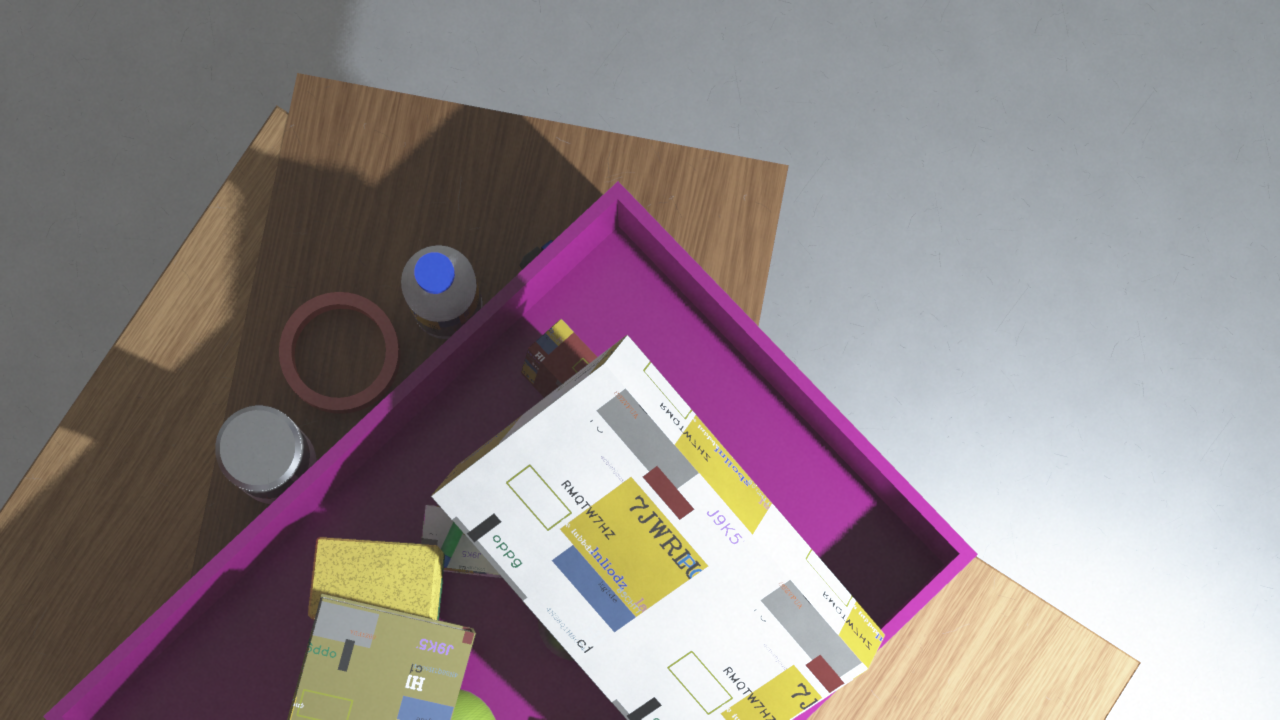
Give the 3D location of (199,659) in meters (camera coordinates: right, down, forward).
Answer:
(-0.352, 0.239, 2.420)

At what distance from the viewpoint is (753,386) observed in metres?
2.451

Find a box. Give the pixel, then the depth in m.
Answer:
[656,554], 2.248 m

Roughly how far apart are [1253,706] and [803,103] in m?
0.772

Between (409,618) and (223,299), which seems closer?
(409,618)

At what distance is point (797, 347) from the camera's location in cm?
313.0

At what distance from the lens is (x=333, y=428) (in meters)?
2.449

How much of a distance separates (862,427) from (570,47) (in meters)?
0.501

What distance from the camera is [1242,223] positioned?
314.8cm

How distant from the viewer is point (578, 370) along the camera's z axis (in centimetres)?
236.8

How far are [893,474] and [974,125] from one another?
915 millimetres

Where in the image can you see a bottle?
(440,290)

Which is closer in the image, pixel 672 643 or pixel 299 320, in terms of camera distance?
pixel 672 643

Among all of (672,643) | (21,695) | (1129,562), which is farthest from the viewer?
(1129,562)

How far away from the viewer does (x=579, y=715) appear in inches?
95.06

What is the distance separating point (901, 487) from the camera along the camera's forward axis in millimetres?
2322

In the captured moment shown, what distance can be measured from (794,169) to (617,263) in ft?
2.375

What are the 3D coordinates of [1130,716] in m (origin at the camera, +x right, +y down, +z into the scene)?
(0.498, 0.362, 3.079)

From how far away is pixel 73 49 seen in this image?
10.409 ft
